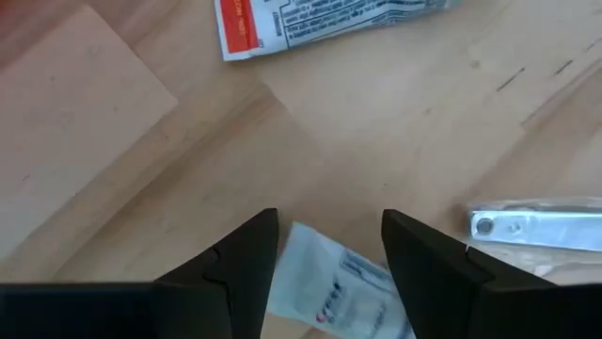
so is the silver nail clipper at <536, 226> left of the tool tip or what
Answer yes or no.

no

